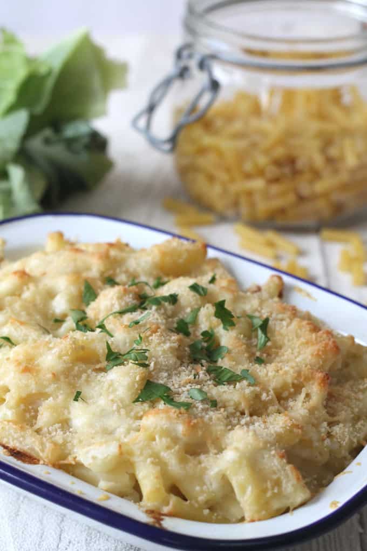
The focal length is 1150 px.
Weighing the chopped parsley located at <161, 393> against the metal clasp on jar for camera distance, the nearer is the chopped parsley.
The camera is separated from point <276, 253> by 572 millimetres.
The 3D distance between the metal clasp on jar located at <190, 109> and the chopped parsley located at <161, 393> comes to 212 millimetres.
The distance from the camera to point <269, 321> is 421 millimetres.
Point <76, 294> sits 428 millimetres from the camera.
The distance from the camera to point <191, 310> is 421 millimetres.
